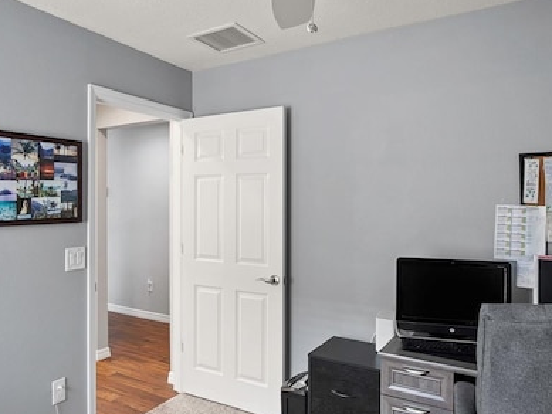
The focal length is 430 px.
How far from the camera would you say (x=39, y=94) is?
2.27 metres

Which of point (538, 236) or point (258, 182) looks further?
point (258, 182)

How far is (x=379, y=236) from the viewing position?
2.80 metres

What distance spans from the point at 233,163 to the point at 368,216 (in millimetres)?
1005

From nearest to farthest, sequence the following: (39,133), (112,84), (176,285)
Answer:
(39,133) < (112,84) < (176,285)

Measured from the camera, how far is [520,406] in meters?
1.39

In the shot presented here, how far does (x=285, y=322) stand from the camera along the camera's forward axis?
9.98ft

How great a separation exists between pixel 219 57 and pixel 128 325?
3.50m

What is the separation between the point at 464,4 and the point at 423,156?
0.84 metres

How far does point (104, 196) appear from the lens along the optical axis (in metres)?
4.31

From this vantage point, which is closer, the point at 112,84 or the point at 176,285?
the point at 112,84

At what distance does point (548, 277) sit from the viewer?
2203mm

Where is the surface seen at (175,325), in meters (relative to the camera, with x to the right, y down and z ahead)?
(-0.82, 0.96, 3.42)

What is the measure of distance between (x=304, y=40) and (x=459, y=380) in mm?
2166

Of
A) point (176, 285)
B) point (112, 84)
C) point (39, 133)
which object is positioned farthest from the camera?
point (176, 285)

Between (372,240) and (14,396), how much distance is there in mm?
2226

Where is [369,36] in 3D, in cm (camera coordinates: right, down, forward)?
(58, -108, 285)

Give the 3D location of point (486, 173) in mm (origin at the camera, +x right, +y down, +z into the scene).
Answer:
(1150, -183, 2552)

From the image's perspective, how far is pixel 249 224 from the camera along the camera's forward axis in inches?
121

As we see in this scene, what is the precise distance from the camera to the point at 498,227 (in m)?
2.48

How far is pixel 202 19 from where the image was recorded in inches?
98.2

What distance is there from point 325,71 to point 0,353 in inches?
101

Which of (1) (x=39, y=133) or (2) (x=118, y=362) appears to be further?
(2) (x=118, y=362)
